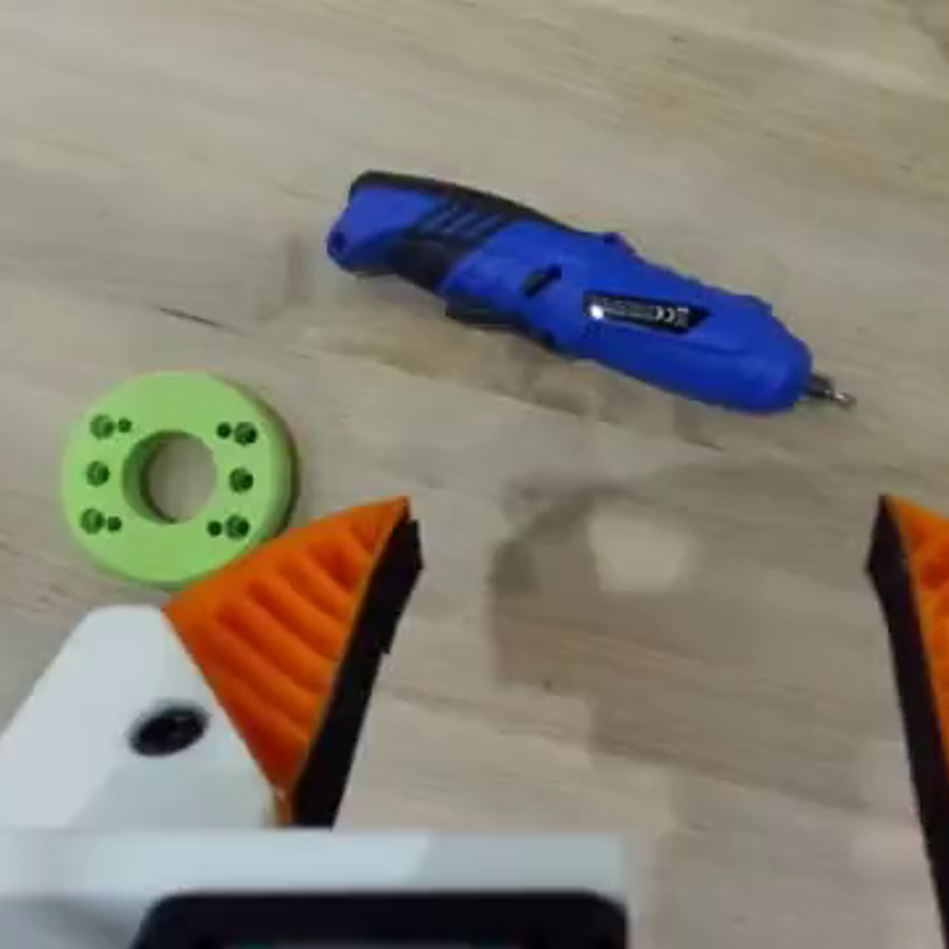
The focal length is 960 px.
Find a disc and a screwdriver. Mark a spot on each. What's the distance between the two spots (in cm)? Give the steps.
Disc: pixel (177, 475), depth ~ 41.2 cm
Screwdriver: pixel (581, 291), depth ~ 38.0 cm
Gap in the image plane ~ 18.8 cm
Depth gap = 41.2 - 38.0 = 3.2 cm
Total distance = sqrt(gap in the image plane**2 + depth gap**2) = sqrt(18.8**2 + 3.2**2) = 19.1 cm
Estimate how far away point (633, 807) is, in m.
0.412
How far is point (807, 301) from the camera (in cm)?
43.1
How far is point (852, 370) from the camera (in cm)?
42.9
